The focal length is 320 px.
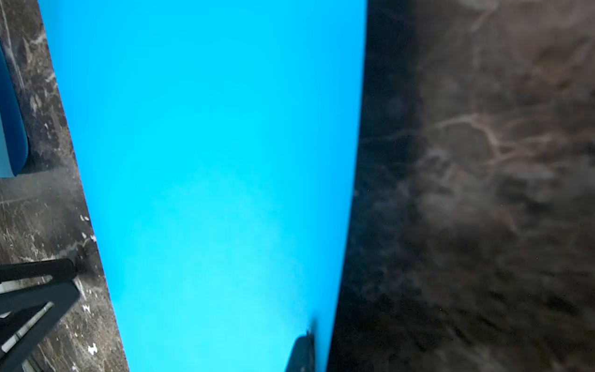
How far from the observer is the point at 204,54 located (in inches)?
3.80

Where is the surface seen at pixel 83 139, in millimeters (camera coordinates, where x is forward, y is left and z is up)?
(182, 121, 25)

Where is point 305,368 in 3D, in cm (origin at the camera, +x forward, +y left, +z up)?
(8.0, -0.2, -4.2)

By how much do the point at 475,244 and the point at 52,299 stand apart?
0.897ft

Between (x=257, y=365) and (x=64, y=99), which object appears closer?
(x=257, y=365)

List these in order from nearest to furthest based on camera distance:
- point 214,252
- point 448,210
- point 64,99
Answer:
point 448,210 → point 214,252 → point 64,99

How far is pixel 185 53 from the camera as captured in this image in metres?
0.102

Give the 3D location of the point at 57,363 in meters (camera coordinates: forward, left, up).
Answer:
(0.392, 0.281, -0.193)

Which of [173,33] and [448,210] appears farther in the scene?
[173,33]

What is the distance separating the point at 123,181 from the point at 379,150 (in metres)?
0.136

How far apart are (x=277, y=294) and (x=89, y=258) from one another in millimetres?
182

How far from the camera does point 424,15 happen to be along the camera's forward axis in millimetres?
59

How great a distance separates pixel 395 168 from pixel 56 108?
219 mm

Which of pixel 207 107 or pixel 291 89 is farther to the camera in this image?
pixel 207 107

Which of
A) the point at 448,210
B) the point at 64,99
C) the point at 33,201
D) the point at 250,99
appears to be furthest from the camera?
the point at 33,201

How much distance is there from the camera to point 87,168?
0.189 m

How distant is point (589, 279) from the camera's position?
0.054 metres

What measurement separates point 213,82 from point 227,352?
0.332ft

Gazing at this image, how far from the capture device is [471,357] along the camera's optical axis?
7.1cm

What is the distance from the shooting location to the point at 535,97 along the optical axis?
52 millimetres

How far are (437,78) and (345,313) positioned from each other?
63 millimetres

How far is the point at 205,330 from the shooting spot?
142mm

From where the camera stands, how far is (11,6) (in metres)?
0.207
